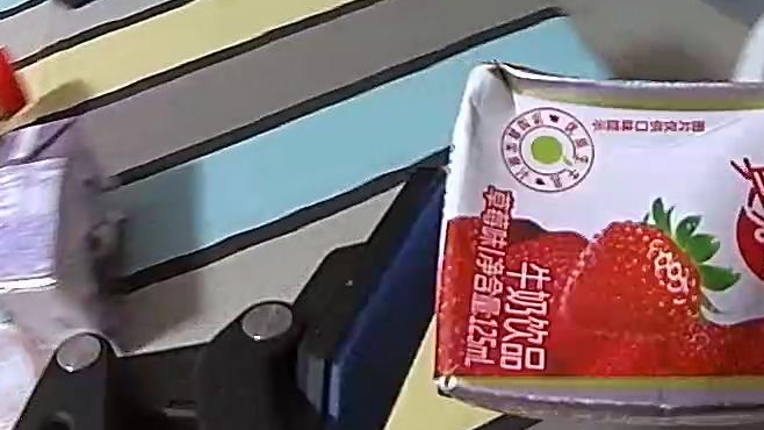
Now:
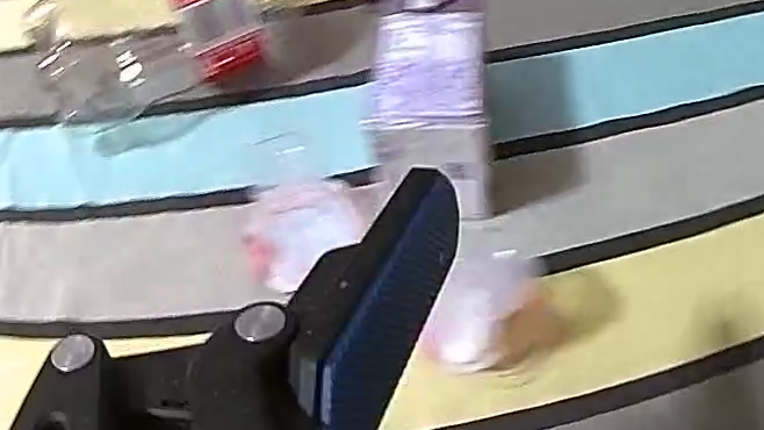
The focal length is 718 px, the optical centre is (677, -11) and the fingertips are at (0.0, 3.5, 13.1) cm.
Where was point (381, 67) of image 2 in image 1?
out of view
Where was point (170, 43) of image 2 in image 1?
out of view
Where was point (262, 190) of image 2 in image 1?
out of view
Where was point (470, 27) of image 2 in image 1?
[55, 175]
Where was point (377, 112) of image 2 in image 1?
out of view
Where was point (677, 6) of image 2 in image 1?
[324, 81]
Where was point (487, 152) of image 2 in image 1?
[86, 300]
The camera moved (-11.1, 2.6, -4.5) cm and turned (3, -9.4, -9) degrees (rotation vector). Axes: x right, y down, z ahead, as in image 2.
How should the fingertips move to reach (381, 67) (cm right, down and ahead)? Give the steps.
Match in image 1: out of view, so can't triangulate
Estimated depth ≈ 21.3 cm
Right of the camera ≈ -9.4 cm
Down from the camera ≈ 2.5 cm
Offset = (right, down, depth) - fingertips = (-9.4, 2.5, 21.3) - (0.0, 3.5, 13.1) = (-9.4, -1.0, 8.2) cm
Between the fingers? no
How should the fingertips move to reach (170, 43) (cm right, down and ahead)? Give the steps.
Match in image 1: out of view, so can't triangulate
Estimated depth ≈ 25.9 cm
Right of the camera ≈ -22.5 cm
Down from the camera ≈ 2.4 cm
Offset = (right, down, depth) - fingertips = (-22.5, 2.4, 25.9) - (0.0, 3.5, 13.1) = (-22.5, -1.1, 12.8) cm
Between the fingers? no
